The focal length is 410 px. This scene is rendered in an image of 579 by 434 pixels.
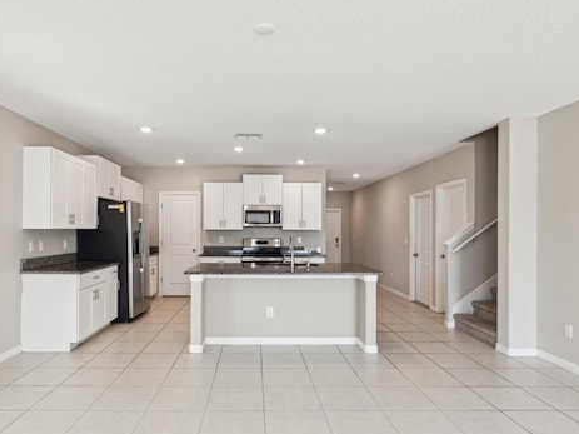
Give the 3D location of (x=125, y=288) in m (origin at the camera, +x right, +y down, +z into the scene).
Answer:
(-2.29, 0.99, 5.44)

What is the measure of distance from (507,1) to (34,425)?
3.79 m

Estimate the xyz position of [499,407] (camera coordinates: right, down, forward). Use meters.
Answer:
(1.55, 1.42, 3.16)

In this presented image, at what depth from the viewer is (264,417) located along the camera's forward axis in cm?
283

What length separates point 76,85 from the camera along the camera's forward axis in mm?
3226

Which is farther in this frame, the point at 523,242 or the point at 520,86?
the point at 523,242

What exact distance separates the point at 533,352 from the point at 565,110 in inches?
95.7

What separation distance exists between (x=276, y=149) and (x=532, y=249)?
3.37 m

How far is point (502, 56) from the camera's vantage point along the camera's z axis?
291cm

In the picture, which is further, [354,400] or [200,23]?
[354,400]

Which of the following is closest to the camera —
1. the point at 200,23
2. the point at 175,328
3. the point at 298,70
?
the point at 200,23

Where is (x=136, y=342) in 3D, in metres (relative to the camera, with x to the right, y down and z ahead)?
(-1.79, 1.46, 4.58)

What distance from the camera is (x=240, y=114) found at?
13.6 ft

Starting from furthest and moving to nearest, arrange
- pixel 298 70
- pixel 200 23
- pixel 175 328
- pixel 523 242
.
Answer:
pixel 175 328 → pixel 523 242 → pixel 298 70 → pixel 200 23

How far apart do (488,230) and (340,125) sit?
2.77 m

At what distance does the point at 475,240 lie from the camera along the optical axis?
5882mm

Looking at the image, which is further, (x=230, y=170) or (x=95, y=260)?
(x=230, y=170)

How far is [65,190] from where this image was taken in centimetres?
440

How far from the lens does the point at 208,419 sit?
2.75 meters

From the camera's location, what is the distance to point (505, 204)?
14.9 feet

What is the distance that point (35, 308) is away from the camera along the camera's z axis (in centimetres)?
410

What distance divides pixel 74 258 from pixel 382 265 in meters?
6.44

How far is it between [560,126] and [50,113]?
5048 millimetres
